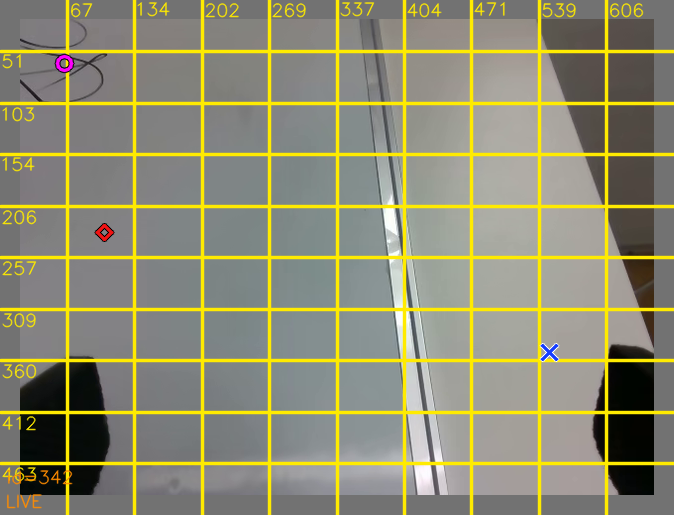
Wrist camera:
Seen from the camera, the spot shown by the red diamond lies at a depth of forty-three centimetres.
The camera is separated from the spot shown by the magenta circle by fifty-three centimetres.
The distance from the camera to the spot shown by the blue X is thirty-nine centimetres.
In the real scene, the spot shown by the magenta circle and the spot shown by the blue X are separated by forty-six centimetres, point to point.
